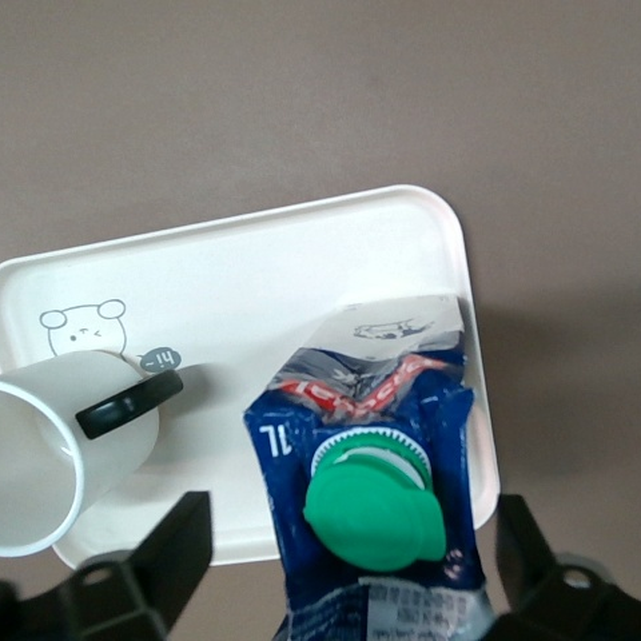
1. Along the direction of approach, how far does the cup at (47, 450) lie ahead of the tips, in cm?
Around 15.9cm.
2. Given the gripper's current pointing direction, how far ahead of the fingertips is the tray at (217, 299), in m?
Around 0.161m.
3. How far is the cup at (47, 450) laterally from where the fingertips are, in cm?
Left: 20.7cm.
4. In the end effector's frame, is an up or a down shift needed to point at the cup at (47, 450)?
Down.
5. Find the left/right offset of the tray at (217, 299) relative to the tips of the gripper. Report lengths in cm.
Left: 9.6cm.
